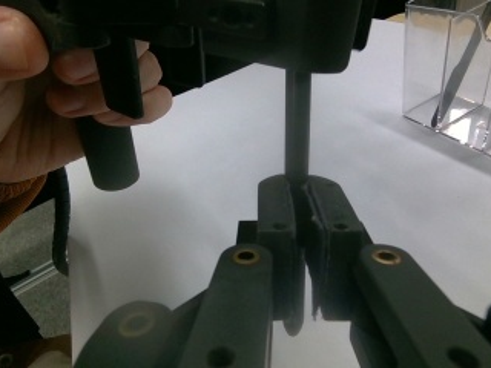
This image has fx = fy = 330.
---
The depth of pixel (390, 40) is 0.440 m.
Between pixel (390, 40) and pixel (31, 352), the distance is 0.544 m.
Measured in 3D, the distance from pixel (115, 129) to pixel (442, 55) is 0.230 m.
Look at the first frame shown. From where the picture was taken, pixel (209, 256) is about 0.244 m away.
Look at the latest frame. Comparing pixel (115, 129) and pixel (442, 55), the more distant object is pixel (442, 55).
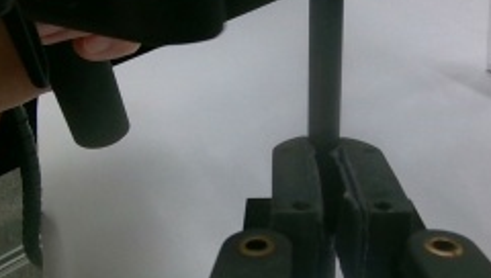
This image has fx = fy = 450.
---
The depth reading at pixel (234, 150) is 0.314 m.
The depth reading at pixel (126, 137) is 0.367 m.
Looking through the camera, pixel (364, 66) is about 0.350 m away.
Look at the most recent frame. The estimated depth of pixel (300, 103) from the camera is 0.335 m.
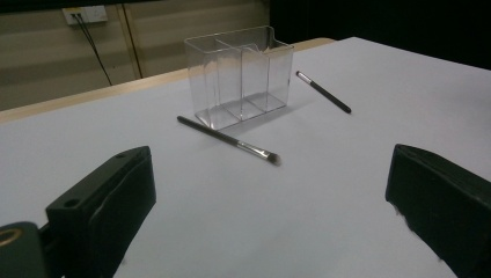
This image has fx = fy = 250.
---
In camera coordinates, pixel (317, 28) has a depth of 1.441 m.
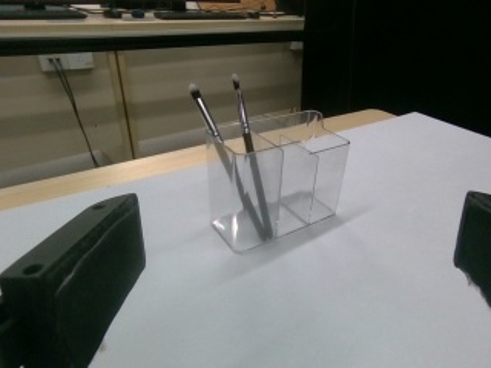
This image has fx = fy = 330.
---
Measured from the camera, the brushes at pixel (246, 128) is 0.305 m away.
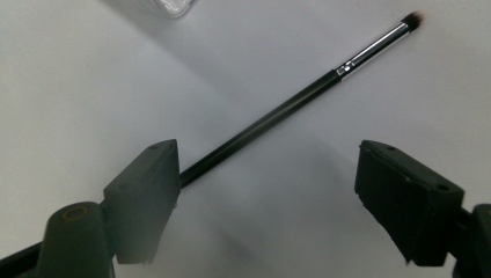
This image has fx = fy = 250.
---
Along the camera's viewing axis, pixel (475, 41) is 0.123 m out.
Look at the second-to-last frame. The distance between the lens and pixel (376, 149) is 0.506 m.
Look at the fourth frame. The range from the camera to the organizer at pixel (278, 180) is 0.284 m.
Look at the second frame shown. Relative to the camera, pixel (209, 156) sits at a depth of 0.317 m.
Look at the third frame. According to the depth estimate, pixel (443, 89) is 0.414 m from the camera.
